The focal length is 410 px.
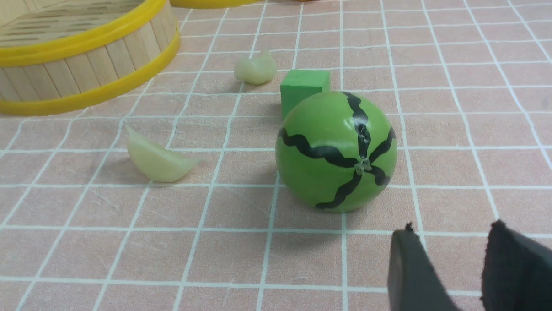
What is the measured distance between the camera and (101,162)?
34.8 cm

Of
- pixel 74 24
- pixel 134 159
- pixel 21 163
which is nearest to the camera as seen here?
pixel 134 159

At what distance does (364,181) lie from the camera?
0.773 ft

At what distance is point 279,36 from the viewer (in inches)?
18.46

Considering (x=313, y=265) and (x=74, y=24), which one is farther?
(x=74, y=24)

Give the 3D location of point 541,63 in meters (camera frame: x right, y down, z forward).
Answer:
(0.237, -0.082, 0.370)

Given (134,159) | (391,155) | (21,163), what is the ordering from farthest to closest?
(21,163), (134,159), (391,155)

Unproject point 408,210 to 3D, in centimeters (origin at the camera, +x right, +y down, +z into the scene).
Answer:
(8.7, 3.6, 27.2)

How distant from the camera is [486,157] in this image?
29.7 cm

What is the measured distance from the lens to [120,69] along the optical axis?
41.0cm

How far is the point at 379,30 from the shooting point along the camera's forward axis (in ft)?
1.478

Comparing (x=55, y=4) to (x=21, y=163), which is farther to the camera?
(x=55, y=4)

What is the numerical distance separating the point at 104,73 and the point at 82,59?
2.4cm

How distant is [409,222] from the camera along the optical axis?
263 millimetres

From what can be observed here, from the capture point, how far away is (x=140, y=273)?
264 millimetres

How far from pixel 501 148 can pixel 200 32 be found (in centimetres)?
35.3

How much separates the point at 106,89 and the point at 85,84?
0.019 meters

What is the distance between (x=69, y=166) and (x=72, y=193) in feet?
0.115

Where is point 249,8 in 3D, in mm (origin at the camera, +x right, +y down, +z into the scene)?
(-34, -188, 533)

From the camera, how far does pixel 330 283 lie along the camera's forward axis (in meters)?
0.242

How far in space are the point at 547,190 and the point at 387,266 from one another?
122 mm

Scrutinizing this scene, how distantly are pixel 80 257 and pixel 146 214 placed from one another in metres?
0.050
